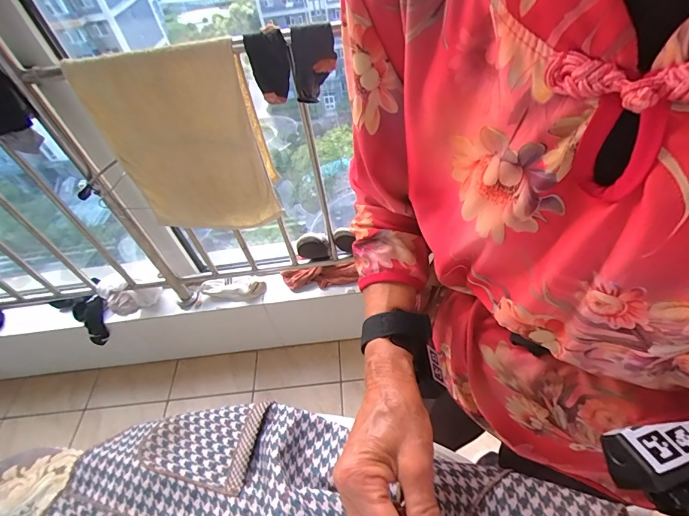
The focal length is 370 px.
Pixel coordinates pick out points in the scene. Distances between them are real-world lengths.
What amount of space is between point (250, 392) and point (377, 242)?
1.063 meters

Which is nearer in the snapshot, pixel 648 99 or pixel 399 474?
pixel 648 99

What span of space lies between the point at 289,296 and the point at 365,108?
0.940 m

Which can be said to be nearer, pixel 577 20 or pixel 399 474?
pixel 577 20

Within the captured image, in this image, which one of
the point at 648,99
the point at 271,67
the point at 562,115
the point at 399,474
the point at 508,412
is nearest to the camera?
the point at 648,99

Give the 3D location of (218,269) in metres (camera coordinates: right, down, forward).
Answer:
(-0.396, 0.035, 1.157)

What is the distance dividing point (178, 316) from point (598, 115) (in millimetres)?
1222

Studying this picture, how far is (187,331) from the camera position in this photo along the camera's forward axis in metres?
1.230

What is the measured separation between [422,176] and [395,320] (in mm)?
121

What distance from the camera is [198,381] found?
1.288 meters

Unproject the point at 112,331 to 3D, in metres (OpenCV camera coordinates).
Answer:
(-0.742, 0.235, 1.176)

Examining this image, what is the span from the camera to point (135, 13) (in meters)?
1.354

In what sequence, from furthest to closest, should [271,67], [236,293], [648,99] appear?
[236,293]
[271,67]
[648,99]

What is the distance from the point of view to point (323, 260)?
3.600ft

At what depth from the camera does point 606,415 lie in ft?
0.941

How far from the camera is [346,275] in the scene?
3.805 feet

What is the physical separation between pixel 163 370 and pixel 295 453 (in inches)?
44.32

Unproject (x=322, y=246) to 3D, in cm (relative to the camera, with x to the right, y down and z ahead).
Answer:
(-6.2, -3.1, 101.2)

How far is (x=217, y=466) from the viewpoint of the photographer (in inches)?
15.54

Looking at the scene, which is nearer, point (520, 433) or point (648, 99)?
point (648, 99)

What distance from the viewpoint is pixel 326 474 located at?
0.380m

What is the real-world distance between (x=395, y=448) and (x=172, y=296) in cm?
107.4

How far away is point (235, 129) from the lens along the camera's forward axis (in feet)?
2.413
